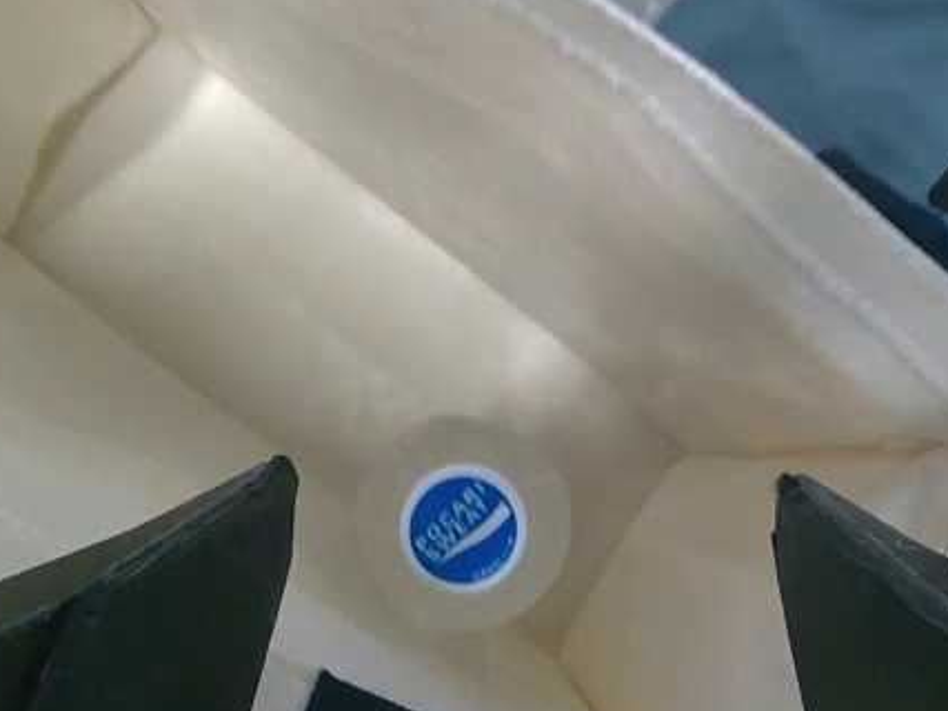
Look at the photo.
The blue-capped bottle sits 5.3 centimeters from the gripper's fingertips.
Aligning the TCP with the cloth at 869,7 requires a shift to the right.
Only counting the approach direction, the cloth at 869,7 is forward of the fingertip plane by 30.9 centimeters.
